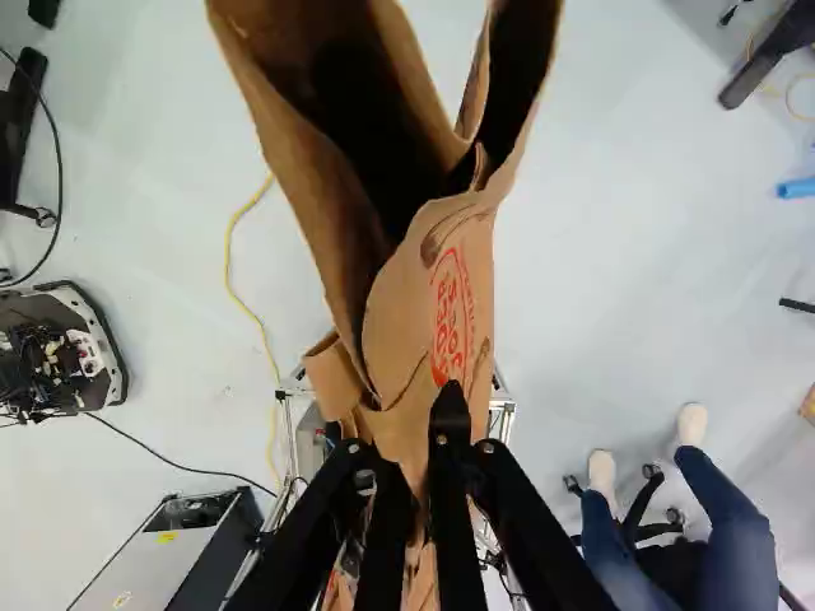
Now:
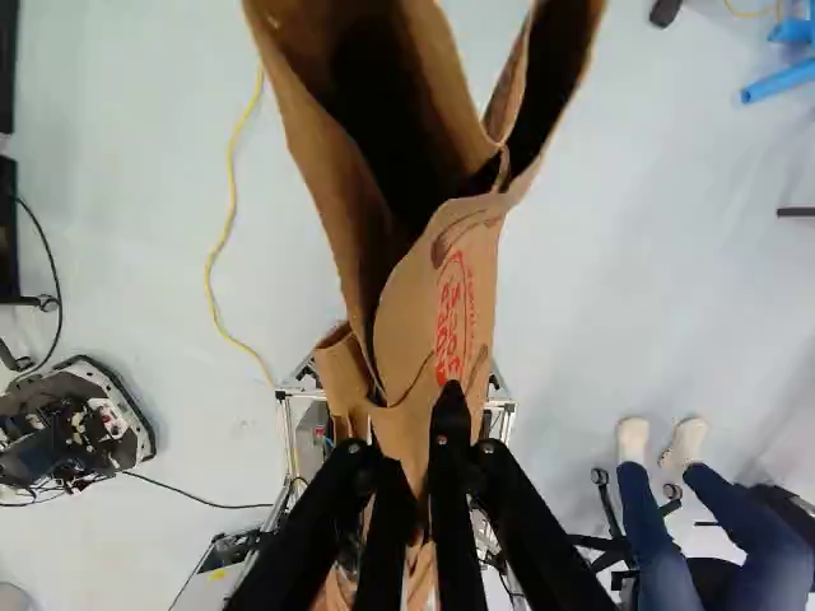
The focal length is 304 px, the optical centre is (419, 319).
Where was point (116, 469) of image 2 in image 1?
[79, 408]
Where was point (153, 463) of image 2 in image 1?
[120, 410]
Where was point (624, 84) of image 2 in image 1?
[679, 152]
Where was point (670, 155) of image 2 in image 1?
[702, 228]
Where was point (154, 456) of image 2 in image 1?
[123, 402]
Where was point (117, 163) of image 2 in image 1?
[162, 93]
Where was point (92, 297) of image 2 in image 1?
[97, 224]
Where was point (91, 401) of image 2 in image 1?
[70, 332]
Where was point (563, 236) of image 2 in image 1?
[588, 277]
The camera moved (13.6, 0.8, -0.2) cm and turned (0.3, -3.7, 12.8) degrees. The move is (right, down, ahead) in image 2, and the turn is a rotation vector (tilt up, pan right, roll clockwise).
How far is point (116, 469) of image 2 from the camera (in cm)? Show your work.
Same point in image 1: (79, 408)
Lens distortion: too large to triangulate
Depth ~ 132.1 cm
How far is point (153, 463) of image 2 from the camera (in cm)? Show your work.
Same point in image 1: (120, 410)
Lens distortion: small
With the camera's turn undone = (120, 410) rotated by (-0.3, 3.7, -12.8) degrees = (181, 465)
Disparity in x = 181 - 153 = 28 px
Pixels from centre = 181 - 419 = -238 px
Depth = (focal length * move right - pixels from centre * move ahead) / disparity = (304 * 13.6 - (-238) * (-0.2)) / 28 = (4134.4 - 47.6) / 28 = 4086.8 / 28 = 146.0 cm
